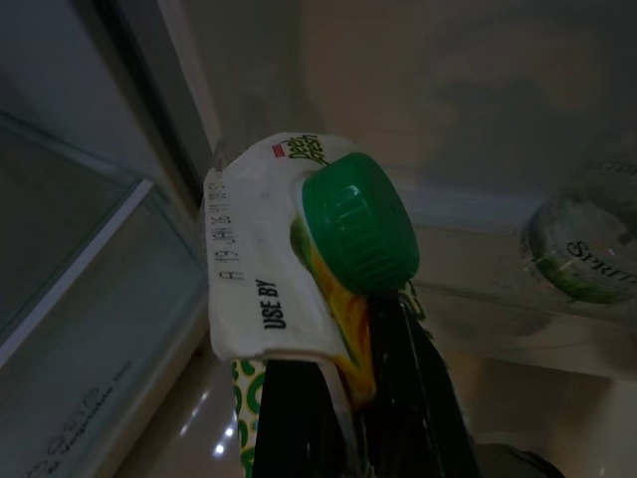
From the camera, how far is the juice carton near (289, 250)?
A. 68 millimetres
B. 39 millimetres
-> A
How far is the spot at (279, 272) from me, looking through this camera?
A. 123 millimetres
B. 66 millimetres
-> B
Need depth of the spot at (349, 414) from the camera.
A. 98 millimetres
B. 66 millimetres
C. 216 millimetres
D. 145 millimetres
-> B
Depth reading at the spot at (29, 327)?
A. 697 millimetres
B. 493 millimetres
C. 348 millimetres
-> C
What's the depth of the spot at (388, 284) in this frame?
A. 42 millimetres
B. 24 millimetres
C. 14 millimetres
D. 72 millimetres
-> D
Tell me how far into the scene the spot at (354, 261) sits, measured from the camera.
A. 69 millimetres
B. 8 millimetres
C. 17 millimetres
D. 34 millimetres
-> A
